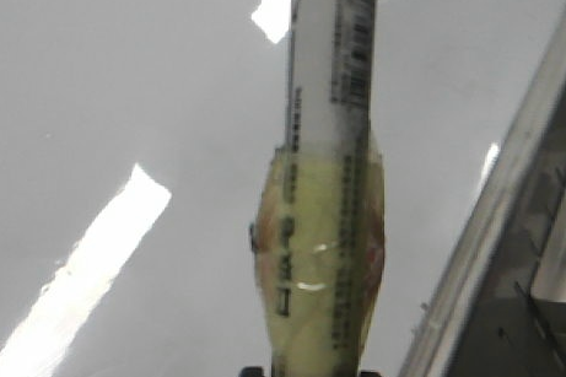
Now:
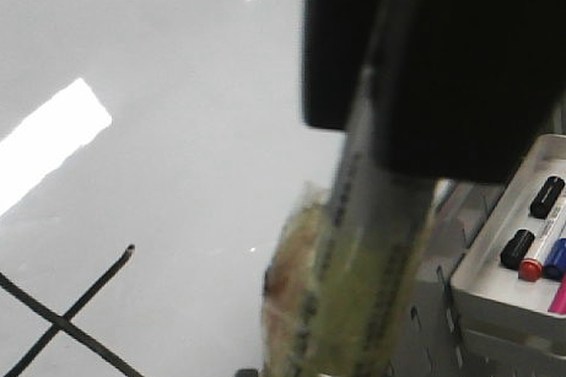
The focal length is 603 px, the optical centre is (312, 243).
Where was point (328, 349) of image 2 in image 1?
moved
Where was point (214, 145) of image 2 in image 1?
hidden
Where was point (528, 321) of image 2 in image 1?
out of view
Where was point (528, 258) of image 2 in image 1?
out of view
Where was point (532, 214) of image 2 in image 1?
out of view
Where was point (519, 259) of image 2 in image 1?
out of view
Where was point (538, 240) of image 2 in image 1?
out of view
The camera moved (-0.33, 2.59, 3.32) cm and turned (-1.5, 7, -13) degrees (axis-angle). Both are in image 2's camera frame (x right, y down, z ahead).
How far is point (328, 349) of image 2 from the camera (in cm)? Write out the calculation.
In image 1: it moved, so can't triangulate
Estimated depth ~ 8.8 cm
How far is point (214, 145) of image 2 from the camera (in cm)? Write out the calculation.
In image 1: hidden, so can't triangulate
Estimated depth ~ 25.4 cm
